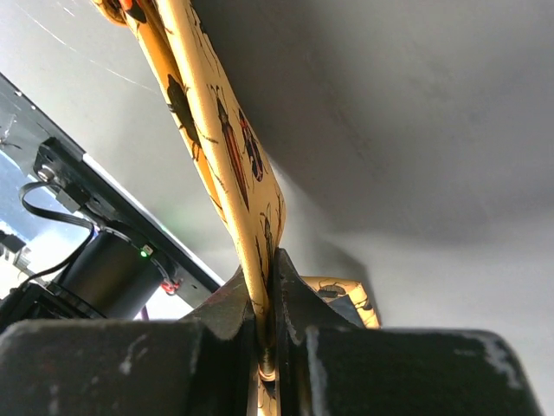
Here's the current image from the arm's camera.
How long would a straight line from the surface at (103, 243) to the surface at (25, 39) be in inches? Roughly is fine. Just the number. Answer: 5
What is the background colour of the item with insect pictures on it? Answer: It is a yellow-orange colour.
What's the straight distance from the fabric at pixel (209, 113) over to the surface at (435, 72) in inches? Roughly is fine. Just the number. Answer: 2
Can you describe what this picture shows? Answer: Dark gripper fingers at the bottom of the view are pinching a piece of insect-patterned fabric over a plain grey surface, with a black device and cables off to the left.
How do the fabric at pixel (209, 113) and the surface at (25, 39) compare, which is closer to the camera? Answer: fabric at pixel (209, 113)
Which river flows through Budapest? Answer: The Danube
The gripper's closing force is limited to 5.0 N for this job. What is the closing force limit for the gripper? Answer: 5.0 N
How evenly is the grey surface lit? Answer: It is lit unevenly, with soft, darker shadows beside the held item.
